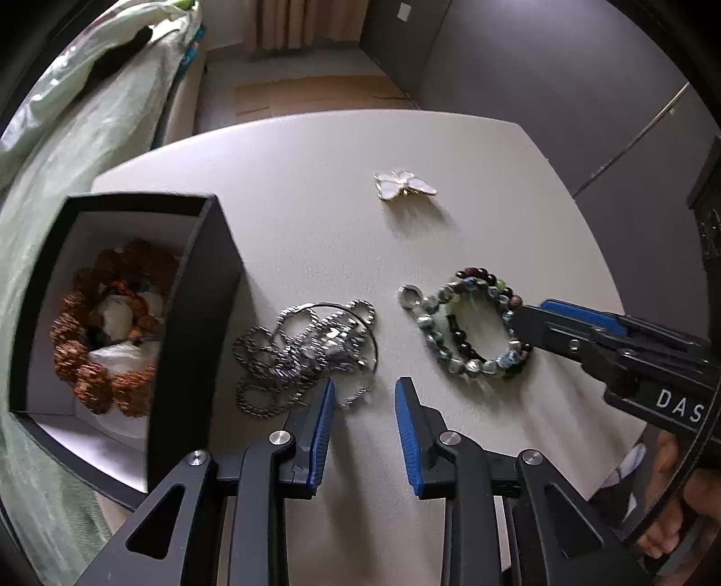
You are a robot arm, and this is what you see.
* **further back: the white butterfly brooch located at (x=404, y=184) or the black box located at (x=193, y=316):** The white butterfly brooch
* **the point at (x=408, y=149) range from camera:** 0.18 m
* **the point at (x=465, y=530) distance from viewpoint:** 0.04 m
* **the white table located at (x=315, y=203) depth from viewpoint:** 0.15 m
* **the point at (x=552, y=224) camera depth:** 0.19 m
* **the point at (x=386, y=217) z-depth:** 0.16 m
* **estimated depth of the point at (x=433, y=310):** 0.14 m
